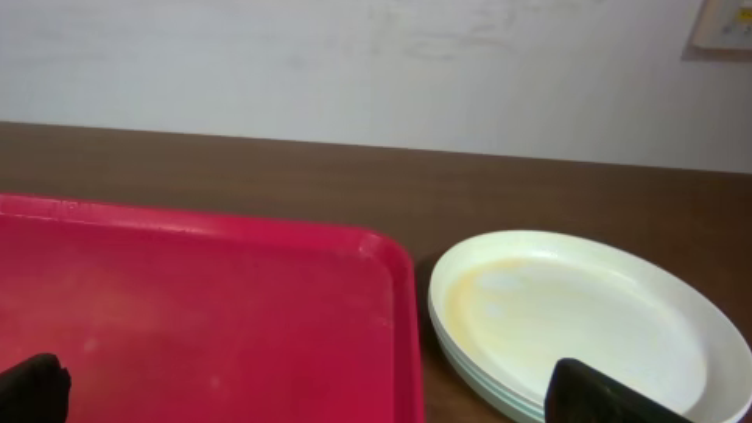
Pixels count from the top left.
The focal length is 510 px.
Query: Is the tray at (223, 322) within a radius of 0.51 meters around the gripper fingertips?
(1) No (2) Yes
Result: (2) Yes
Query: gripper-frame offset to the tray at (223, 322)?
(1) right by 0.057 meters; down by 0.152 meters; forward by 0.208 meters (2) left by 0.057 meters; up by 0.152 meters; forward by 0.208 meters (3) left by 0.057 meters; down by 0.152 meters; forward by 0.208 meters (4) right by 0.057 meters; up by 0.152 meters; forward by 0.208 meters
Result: (3) left by 0.057 meters; down by 0.152 meters; forward by 0.208 meters
